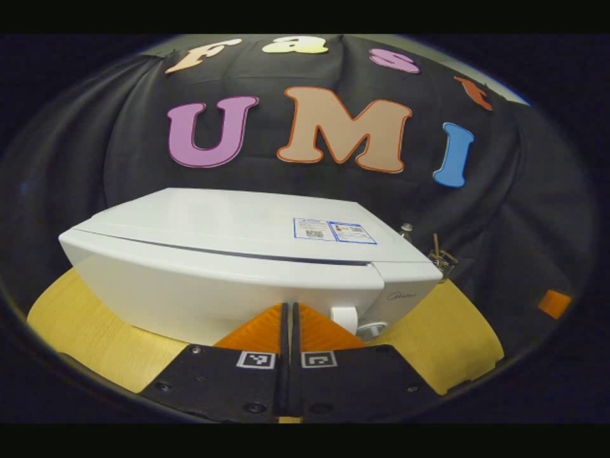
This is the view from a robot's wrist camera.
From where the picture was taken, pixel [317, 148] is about 49.7cm away.
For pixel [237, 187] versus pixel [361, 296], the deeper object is pixel [237, 187].
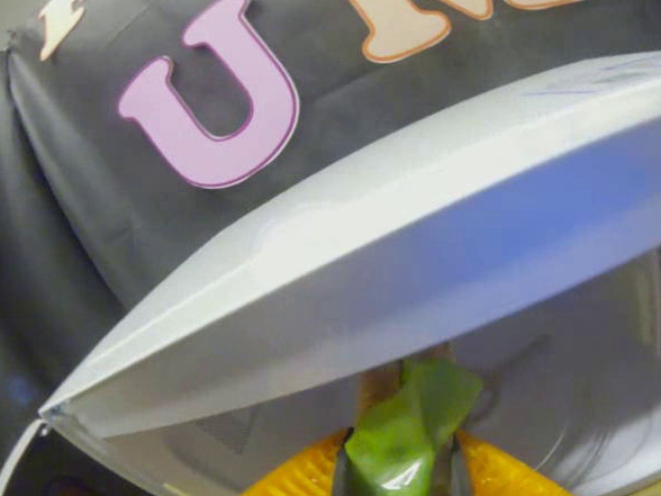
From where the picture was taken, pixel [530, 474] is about 7.7cm away.
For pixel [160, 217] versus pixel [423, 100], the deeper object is pixel [160, 217].
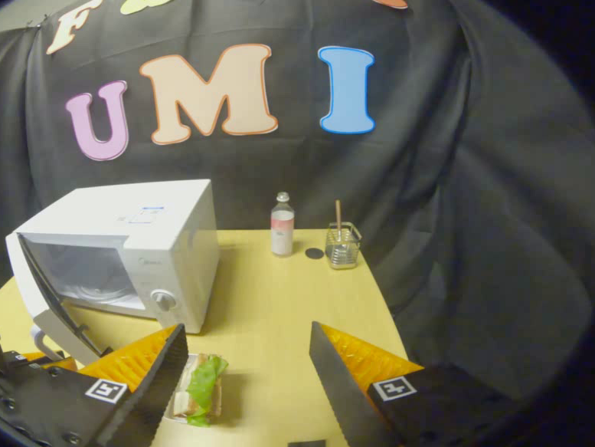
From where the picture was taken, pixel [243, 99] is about 54.9cm away.
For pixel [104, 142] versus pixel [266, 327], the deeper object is pixel [104, 142].
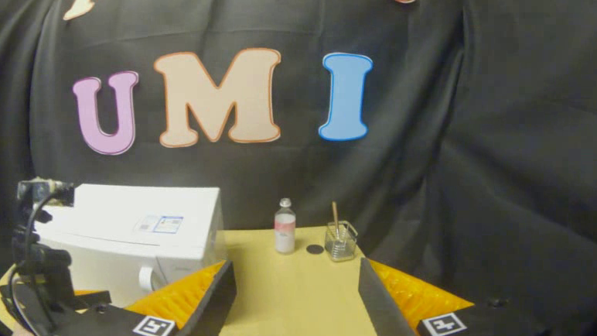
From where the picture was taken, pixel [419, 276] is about 89.2cm away.
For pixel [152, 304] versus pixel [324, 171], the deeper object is pixel [324, 171].
